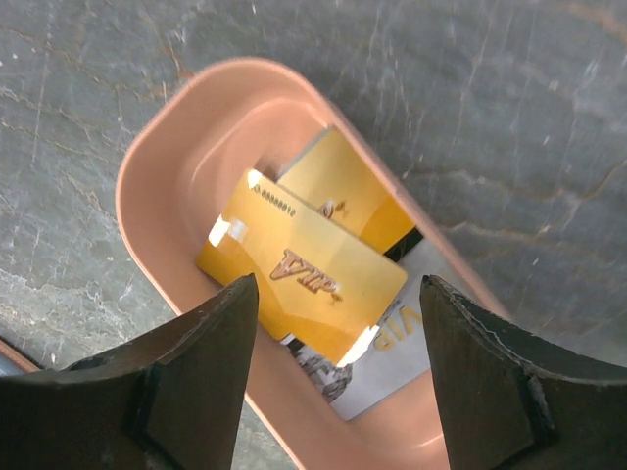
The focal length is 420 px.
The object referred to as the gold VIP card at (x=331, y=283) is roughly 9 centimeters long.
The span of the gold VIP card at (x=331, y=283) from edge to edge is 6 centimeters.
